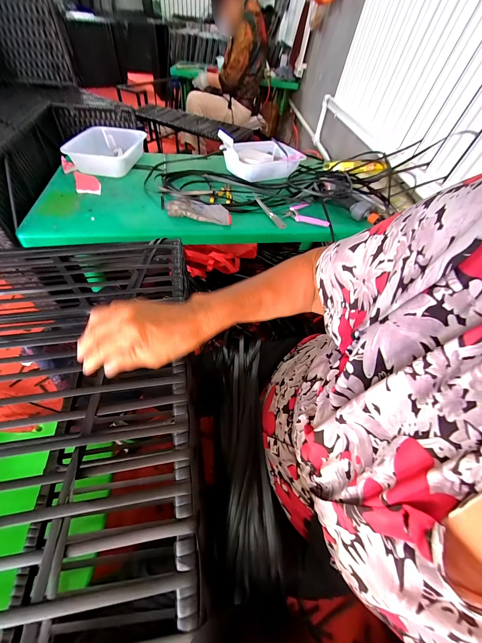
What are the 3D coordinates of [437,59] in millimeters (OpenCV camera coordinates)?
(637, -853, 847)

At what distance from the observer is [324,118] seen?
4.991ft

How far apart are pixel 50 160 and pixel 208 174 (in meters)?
0.543

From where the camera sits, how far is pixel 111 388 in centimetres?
26.1

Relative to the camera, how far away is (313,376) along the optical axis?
0.345m

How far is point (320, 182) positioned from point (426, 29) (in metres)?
0.711

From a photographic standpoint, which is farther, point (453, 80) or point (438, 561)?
point (453, 80)

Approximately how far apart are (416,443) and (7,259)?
62.2cm

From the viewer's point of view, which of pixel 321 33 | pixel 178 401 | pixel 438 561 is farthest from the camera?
pixel 321 33

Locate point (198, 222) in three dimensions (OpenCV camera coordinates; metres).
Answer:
(-0.124, -0.277, 0.673)

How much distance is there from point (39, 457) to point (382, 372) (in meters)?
0.592

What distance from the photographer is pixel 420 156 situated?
30.95 inches

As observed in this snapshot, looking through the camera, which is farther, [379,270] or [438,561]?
[379,270]

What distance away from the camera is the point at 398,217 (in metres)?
0.226

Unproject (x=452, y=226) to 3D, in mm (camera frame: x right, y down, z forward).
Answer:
(146, -65, 176)

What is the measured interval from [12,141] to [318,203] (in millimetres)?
876

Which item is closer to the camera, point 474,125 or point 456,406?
point 456,406

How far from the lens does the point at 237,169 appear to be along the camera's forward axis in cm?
86.5

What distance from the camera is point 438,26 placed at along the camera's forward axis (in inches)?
33.08

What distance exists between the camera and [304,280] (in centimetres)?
34.0

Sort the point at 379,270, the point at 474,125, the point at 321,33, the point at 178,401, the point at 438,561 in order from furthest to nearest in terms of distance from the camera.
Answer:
the point at 321,33 > the point at 474,125 > the point at 178,401 > the point at 379,270 > the point at 438,561

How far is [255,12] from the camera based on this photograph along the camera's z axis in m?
1.270

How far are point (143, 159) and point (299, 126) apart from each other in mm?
1622
